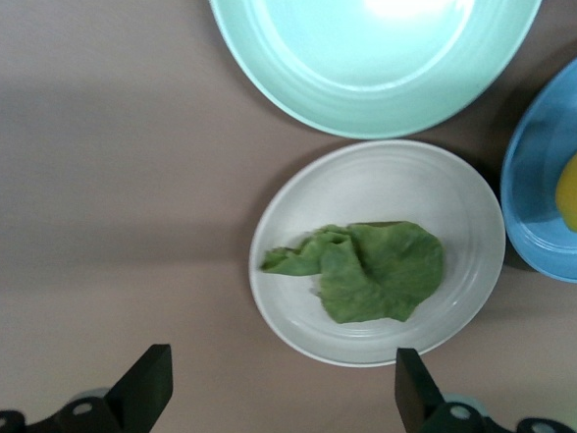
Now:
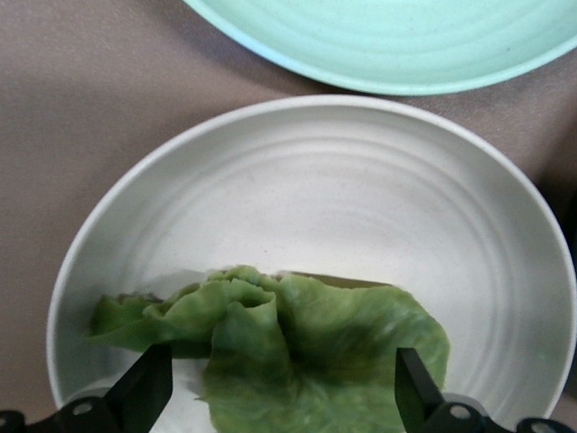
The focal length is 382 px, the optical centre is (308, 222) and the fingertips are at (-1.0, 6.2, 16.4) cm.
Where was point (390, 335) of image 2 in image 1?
[409, 247]
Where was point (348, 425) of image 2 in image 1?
[395, 297]
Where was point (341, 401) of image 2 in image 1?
[389, 284]
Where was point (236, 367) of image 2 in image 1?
[334, 275]
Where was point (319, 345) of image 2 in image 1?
[374, 257]
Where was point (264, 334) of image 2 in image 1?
[347, 256]
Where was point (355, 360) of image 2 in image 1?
[394, 262]
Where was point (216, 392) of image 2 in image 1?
[324, 290]
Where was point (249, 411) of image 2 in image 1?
[343, 297]
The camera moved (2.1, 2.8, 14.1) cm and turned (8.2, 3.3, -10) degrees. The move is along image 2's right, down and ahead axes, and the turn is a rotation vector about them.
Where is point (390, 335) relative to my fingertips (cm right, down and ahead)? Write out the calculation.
Same point in image 1: (409, 247)
Lens distortion: small, but the parallax is too slight for a reliable depth
Depth ≈ 15.3 cm
Right of the camera = (x - centre x) · depth / focal length = (390 - 308) · 15.3 / 382 = 3.3 cm
Down from the camera = (y - centre y) · depth / focal length = (335 - 222) · 15.3 / 382 = 4.5 cm
Offset = (right, down, depth) - fingertips = (3.3, 4.5, 15.3) - (-1.0, 6.2, 16.4) = (4.3, -1.7, -1.1) cm
Between the fingers? maybe
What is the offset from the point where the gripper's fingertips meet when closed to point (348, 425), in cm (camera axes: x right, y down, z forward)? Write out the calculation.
Same point in image 1: (395, 297)
Lens distortion: small
Without the rotation = (395, 297) rotated by (-8.2, -3.3, 10) degrees = (356, 367)
Shift in y = 367 - 425 = -58 px
Pixels from centre = 367 - 222 = 145 px
Depth = (focal length · move down - pixels from centre · move ahead) / shift = (382 · 2.8 - 145 · 14.1) / (-58) = (1069.6 - 2044.5) / (-58) = -974.9 / (-58) = 16.8 cm
Right of the camera = (x - centre x) · depth / focal length = (348 - 308) · 16.8 / 382 = 1.8 cm
Down from the camera = (y - centre y) · depth / focal length = (425 - 222) · 16.8 / 382 = 8.9 cm
Offset = (right, down, depth) - fingertips = (1.8, 8.9, 16.8) - (-1.0, 6.2, 16.4) = (2.8, 2.7, 0.4) cm
Between the fingers? no
